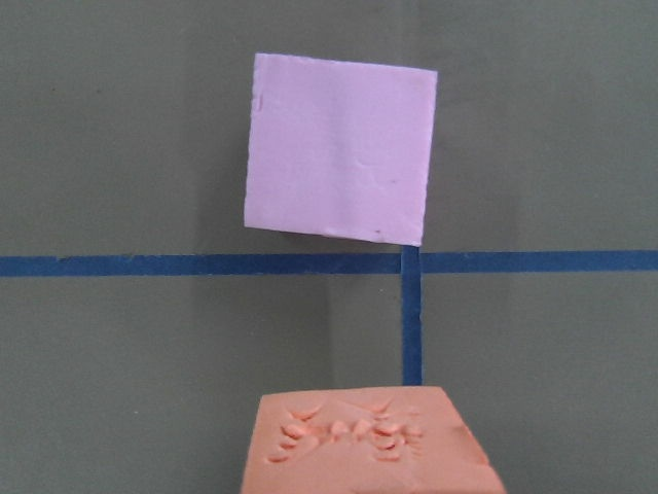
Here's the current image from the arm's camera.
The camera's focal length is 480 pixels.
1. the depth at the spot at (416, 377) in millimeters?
228 millimetres
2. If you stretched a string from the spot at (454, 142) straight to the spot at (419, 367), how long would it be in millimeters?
107 millimetres
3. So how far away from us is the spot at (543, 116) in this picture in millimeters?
220 millimetres
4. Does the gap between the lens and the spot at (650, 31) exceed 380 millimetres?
no
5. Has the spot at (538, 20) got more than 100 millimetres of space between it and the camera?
yes
